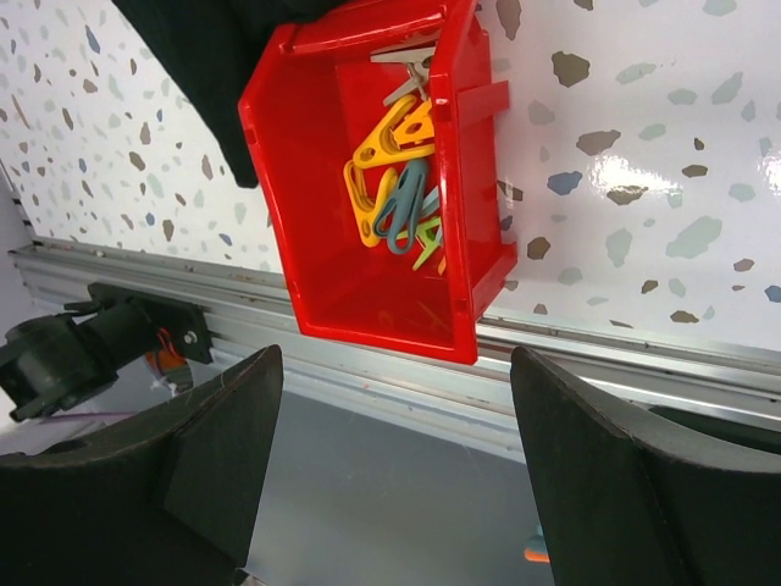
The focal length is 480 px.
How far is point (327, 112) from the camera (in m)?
0.292
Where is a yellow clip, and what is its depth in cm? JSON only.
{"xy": [378, 151], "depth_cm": 28.8}
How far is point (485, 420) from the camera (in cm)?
36.4
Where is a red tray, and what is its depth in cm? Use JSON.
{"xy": [310, 104], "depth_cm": 27.9}
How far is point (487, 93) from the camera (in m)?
0.224
